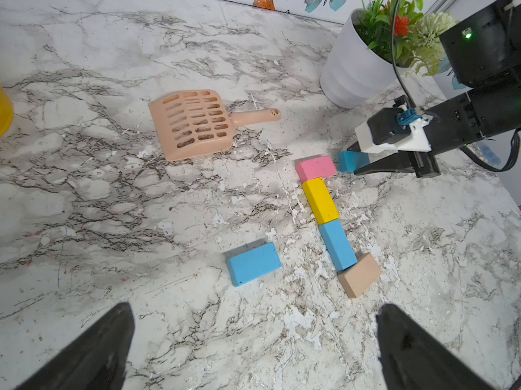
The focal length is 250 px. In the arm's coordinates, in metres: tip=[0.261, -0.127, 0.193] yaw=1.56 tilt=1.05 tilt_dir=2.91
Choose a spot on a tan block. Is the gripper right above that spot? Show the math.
Tan block: at (359, 275)
Spot straight below the gripper: (185, 324)
Gap right in the image ≈ 0.208 m
Gap up in the image ≈ 0.052 m
Image right, in the arm's axes = (cos(yaw), sin(yaw)) = (cos(1.56), sin(1.56)) = (0.011, 1.000)
Image up, in the arm's axes = (-sin(yaw), cos(yaw)) = (-1.000, 0.011)
Move = gap right × image right + gap up × image up = 0.208 × (0.011, 1.000) + 0.052 × (-1.000, 0.011) = (-0.050, 0.209) m
Goal = tip + move = (0.261, -0.127) + (-0.050, 0.209) = (0.211, 0.082) m
Length of the move = √((-0.050)² + 0.209²) = 0.215 m
Lined up (within 0.02 m)? 0.215 ≥ 0.02, so no
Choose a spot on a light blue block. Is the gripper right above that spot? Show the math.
Light blue block: at (337, 245)
Spot straight below the gripper: (185, 324)
Gap right in the image ≈ 0.179 m
Gap up in the image ≈ 0.084 m
Image right, in the arm's axes = (cos(yaw), sin(yaw)) = (cos(1.56), sin(1.56)) = (0.011, 1.000)
Image up, in the arm's axes = (-sin(yaw), cos(yaw)) = (-1.000, 0.011)
Move = gap right × image right + gap up × image up = 0.179 × (0.011, 1.000) + 0.084 × (-1.000, 0.011) = (-0.082, 0.180) m
Goal = tip + move = (0.261, -0.127) + (-0.082, 0.180) = (0.179, 0.053) m
Length of the move = √((-0.082)² + 0.180²) = 0.198 m
Lined up (within 0.02 m)? 0.198 ≥ 0.02, so no
